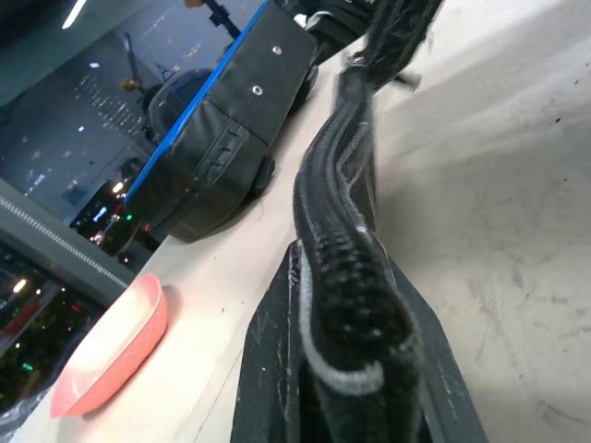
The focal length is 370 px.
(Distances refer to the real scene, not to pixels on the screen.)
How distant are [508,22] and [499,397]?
0.987 feet

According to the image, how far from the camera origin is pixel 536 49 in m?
0.239

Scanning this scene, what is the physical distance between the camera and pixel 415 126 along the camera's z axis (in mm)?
288

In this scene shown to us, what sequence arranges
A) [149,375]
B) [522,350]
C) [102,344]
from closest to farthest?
[522,350], [149,375], [102,344]

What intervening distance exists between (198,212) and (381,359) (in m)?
0.403

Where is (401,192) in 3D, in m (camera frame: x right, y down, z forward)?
(0.069, -0.021, 0.239)

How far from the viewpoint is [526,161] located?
18.1 centimetres

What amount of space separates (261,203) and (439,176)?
0.236m

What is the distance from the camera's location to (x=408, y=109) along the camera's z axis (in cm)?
31.7

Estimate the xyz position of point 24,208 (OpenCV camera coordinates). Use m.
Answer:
(-0.540, -0.032, 0.718)

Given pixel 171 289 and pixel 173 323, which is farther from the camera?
pixel 171 289

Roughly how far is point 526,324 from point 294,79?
45.3 centimetres

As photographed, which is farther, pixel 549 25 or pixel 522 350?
pixel 549 25

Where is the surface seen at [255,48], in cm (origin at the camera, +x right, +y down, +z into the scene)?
(-5.3, -23.1, 47.6)

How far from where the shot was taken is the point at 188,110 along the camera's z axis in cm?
40.4

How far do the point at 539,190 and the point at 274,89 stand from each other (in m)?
0.377

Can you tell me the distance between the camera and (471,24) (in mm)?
344

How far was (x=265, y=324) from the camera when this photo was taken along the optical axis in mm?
70

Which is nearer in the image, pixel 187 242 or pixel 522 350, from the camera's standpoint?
pixel 522 350

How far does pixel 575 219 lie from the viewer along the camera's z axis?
143mm

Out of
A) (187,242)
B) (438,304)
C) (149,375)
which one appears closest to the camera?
(438,304)

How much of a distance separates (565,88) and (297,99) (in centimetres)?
42.1

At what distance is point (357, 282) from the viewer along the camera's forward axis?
0.069 m
